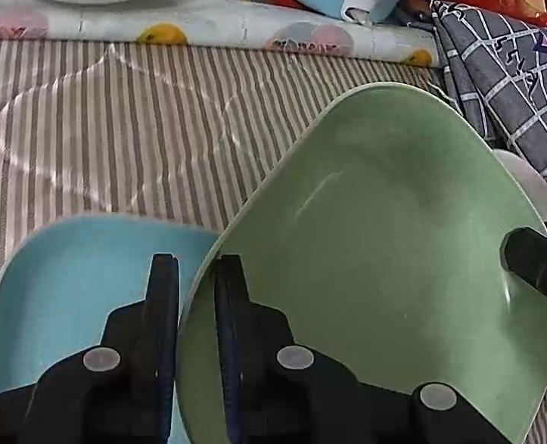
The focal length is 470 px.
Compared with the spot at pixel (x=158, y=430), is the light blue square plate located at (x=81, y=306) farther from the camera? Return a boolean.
True
